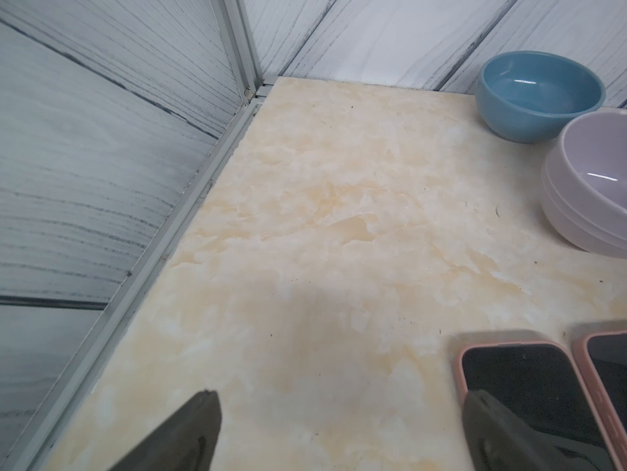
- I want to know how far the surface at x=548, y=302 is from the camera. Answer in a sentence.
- From the viewpoint of this photo, the surface at x=548, y=302 is 7.1 in away.
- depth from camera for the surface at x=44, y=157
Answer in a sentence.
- Seen from the camera, the surface at x=44, y=157 lies at a depth of 9.4 in.
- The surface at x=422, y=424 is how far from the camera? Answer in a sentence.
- The distance from the camera to the surface at x=422, y=424 comes out to 6.0 in.
